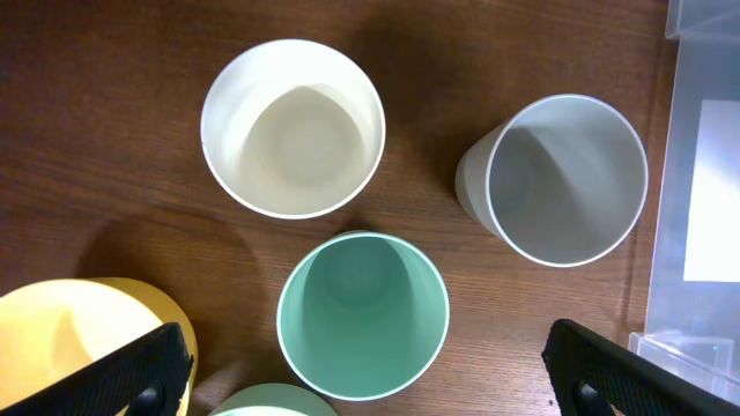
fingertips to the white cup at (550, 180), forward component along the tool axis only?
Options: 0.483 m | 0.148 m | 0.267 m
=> 0.148 m
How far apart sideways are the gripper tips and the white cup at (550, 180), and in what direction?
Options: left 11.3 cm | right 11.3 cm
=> right 11.3 cm
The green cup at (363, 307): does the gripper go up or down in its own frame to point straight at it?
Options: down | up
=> down
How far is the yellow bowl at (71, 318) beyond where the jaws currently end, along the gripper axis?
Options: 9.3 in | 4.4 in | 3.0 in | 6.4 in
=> 4.4 in
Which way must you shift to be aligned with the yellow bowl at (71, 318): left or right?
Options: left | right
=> left
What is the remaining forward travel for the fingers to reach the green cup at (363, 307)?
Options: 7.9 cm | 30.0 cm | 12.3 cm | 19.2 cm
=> 12.3 cm
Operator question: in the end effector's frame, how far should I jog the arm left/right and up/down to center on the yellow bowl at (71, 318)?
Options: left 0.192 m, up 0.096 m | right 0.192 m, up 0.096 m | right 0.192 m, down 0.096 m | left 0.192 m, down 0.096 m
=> left 0.192 m, down 0.096 m
